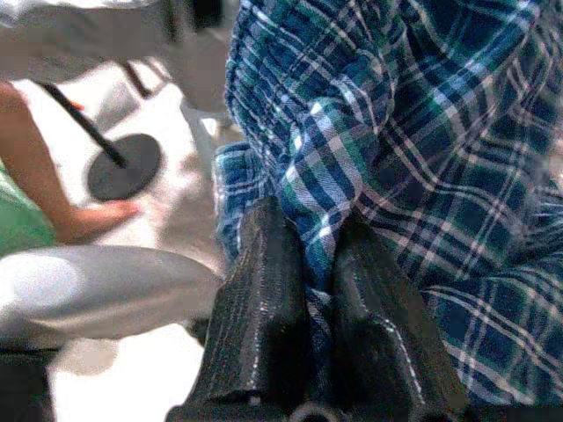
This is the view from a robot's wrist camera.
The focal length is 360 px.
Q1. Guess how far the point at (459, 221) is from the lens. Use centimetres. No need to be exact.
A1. Roughly 10 centimetres from the viewpoint.

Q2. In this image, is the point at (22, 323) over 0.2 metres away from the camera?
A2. Yes.

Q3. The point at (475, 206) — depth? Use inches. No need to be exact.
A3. The camera is 4 inches from the point at (475, 206).

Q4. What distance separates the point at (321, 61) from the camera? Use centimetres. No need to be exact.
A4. I'd estimate 8 centimetres.

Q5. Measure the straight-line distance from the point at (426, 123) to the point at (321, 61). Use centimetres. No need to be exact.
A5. Approximately 3 centimetres.

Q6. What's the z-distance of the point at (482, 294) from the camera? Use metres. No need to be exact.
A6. Maybe 0.10 metres.

